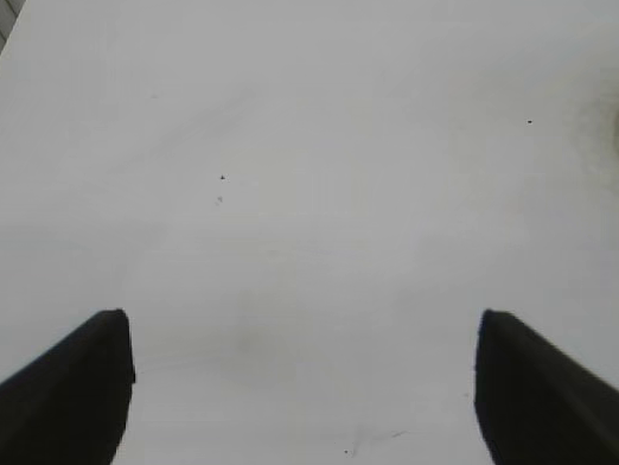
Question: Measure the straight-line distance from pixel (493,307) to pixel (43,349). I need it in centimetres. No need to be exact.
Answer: 27

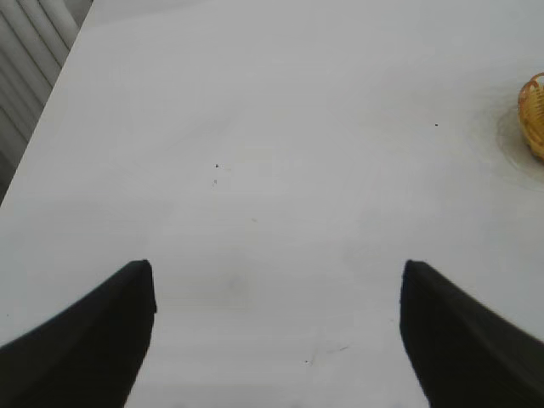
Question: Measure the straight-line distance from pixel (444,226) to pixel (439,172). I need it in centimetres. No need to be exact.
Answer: 6

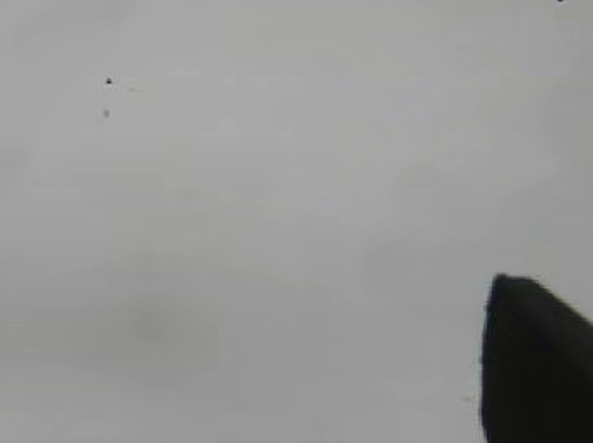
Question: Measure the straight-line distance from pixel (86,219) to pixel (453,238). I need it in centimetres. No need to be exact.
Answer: 16

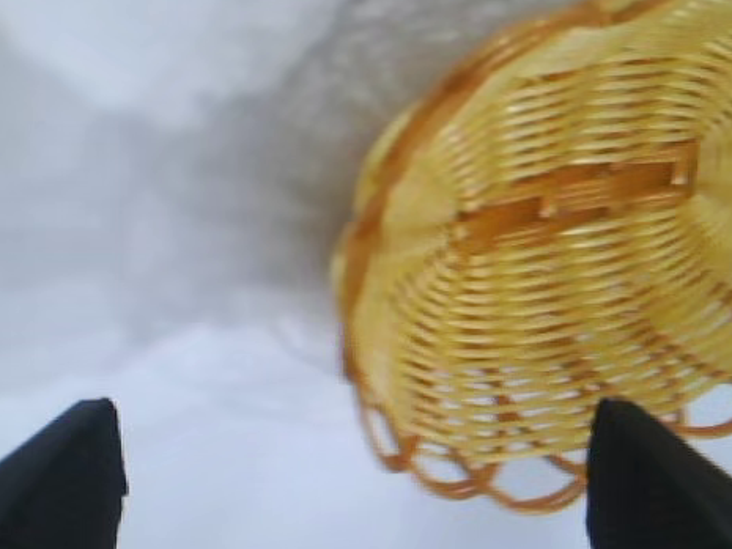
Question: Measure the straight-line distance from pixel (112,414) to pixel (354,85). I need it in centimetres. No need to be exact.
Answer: 11

